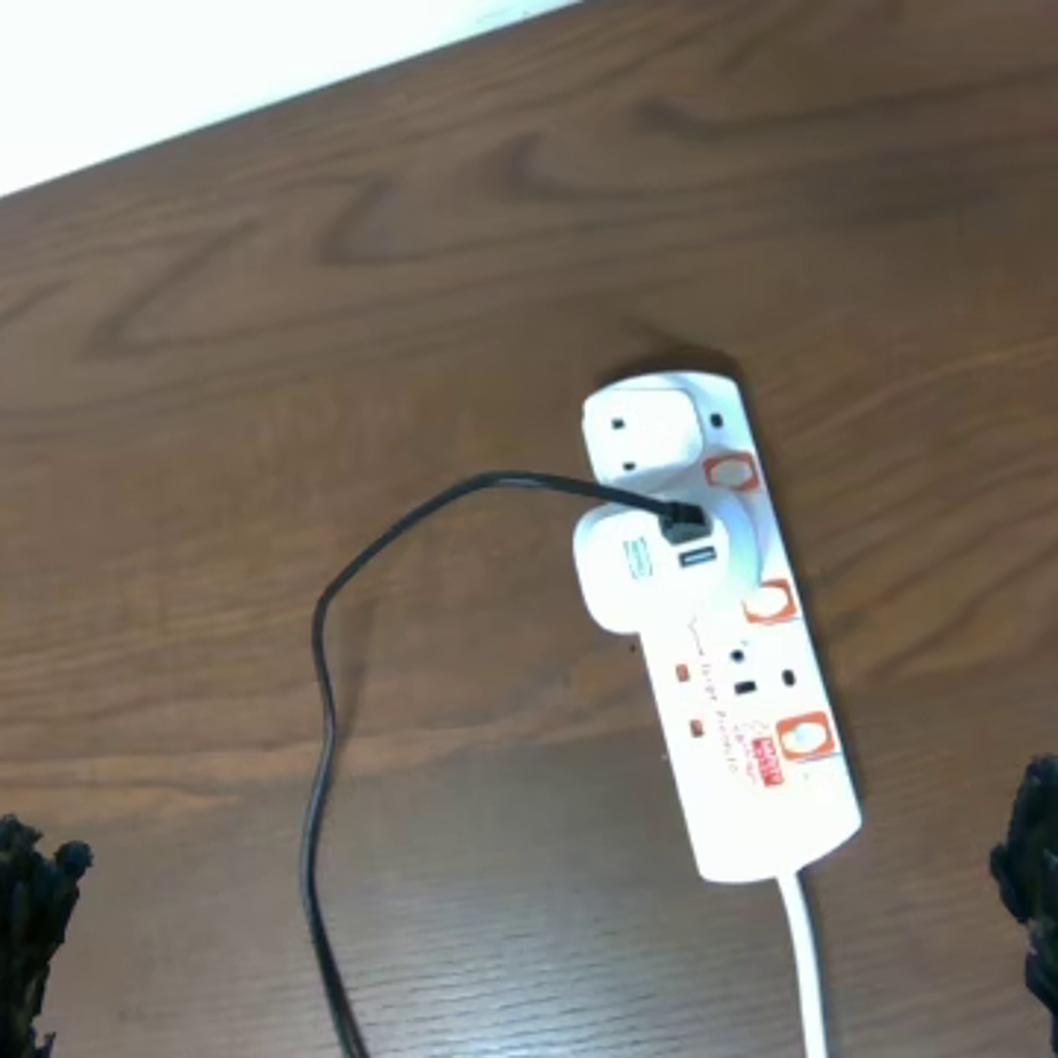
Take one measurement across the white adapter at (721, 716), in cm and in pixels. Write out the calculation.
Real size ≈ 6.6 cm
Edges: (664, 734), (825, 686)
Size in pixels = √((825 - 664)² + (734 - 686)²) = 168 px
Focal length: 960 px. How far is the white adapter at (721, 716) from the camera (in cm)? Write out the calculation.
Depth = focal length · real size / size in pixels = 960 · 6.6 / 168 = 37.7 cm
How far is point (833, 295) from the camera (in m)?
0.425
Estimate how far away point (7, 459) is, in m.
0.509
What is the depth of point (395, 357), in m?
0.468
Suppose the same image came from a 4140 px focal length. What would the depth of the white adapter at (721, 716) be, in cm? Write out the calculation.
Depth = focal length · real size / size in pixels = 4140 · 6.6 / 168 = 162.6 cm
